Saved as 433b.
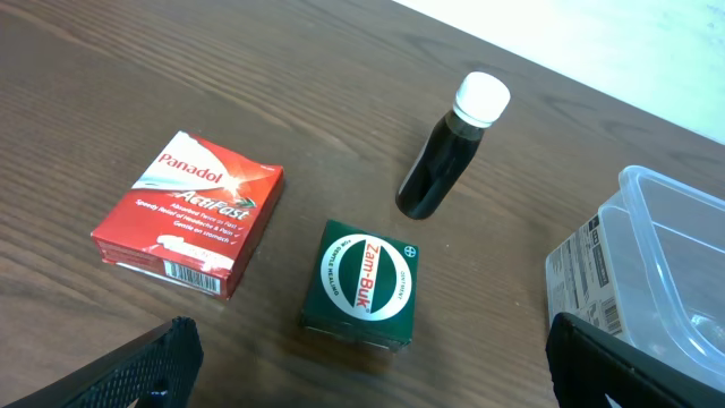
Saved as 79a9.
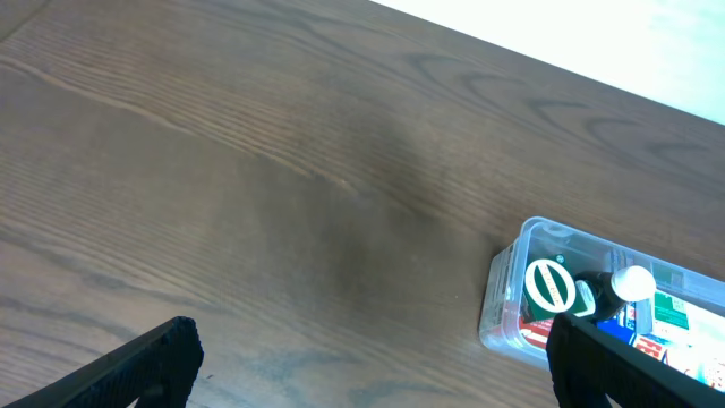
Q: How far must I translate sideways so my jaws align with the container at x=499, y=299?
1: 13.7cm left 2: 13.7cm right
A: 2: 13.7cm right
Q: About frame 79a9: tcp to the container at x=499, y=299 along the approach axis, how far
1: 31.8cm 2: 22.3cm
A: 2: 22.3cm
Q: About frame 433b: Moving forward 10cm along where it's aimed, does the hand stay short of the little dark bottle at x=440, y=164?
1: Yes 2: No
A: 1: Yes
